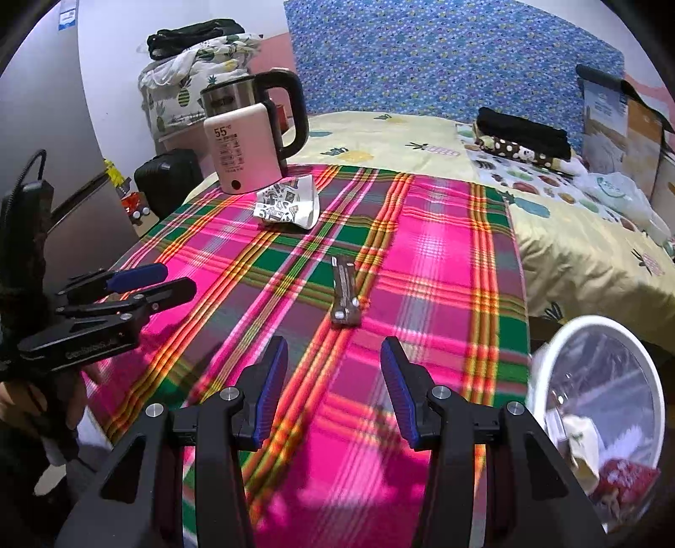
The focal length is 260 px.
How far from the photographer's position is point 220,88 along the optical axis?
0.32 meters

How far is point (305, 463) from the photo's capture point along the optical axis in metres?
0.14

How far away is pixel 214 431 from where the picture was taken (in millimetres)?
60

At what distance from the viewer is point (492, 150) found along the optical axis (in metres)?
0.75

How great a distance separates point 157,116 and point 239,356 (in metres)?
1.23

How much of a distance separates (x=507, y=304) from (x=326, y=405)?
193 mm

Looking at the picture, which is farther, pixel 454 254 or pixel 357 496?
pixel 454 254

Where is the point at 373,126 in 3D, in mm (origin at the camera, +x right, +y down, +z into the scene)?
(193, -690, 1006)

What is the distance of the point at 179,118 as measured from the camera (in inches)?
31.39

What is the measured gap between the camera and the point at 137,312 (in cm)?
12.0

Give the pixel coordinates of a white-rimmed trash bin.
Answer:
(599, 405)

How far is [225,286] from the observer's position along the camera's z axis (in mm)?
274

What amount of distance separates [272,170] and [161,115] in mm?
901

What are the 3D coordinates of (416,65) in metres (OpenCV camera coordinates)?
(0.428, -1.066, 0.904)

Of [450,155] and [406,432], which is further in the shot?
[450,155]

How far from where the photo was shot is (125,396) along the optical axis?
175mm

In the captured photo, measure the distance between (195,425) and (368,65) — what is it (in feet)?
4.95

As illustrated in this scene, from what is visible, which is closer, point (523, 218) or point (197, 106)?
point (523, 218)
